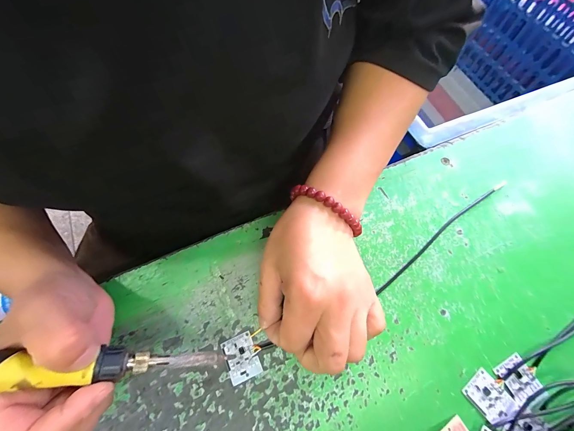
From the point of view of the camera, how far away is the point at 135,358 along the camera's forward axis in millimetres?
167

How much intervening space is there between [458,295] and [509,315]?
0.042 metres

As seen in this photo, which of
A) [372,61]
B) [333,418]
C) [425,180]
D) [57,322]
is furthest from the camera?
[425,180]

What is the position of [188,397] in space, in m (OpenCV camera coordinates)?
(-0.075, 0.138, 0.206)

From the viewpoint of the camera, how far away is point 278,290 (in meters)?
0.204

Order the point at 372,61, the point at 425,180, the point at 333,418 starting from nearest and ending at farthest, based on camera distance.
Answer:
1. the point at 333,418
2. the point at 372,61
3. the point at 425,180

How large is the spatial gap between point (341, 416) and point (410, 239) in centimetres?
15.4

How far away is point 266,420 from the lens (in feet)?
0.650

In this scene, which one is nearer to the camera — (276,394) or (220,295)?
(276,394)

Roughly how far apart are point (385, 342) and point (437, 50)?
241 millimetres

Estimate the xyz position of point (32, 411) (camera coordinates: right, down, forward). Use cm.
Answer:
(-13.3, 10.2, 14.3)

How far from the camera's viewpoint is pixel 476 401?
7.83 inches

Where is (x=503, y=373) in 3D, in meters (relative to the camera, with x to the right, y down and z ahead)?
(0.167, 0.123, 0.205)

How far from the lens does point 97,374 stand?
15.3cm

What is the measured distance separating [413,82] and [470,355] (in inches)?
8.86

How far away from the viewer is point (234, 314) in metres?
0.226

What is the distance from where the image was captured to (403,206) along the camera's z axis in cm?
26.0

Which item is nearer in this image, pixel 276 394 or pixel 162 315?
pixel 276 394

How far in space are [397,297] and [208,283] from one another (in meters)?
0.164

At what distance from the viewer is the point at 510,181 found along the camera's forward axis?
0.270 metres

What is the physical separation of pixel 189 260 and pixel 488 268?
268 millimetres

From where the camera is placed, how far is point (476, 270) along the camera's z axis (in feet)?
0.776

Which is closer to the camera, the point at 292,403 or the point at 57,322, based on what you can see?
the point at 57,322
